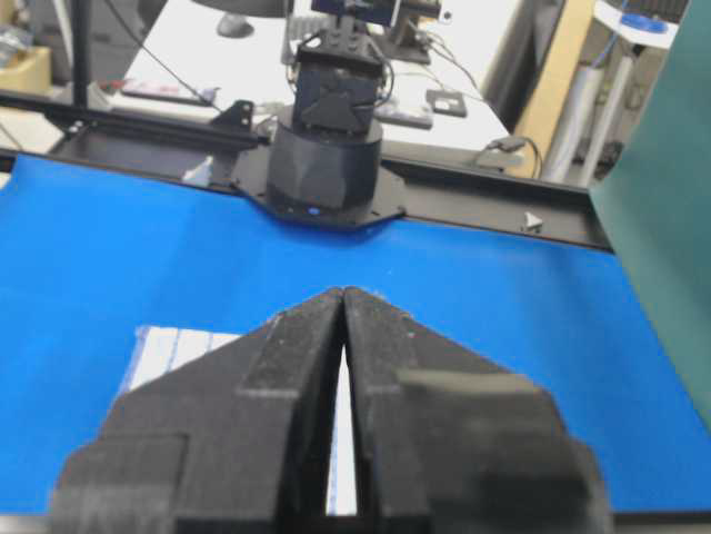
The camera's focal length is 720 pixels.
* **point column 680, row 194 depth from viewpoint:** 72.1 centimetres
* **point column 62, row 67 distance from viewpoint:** 301.8 centimetres
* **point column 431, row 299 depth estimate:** 72.2 centimetres
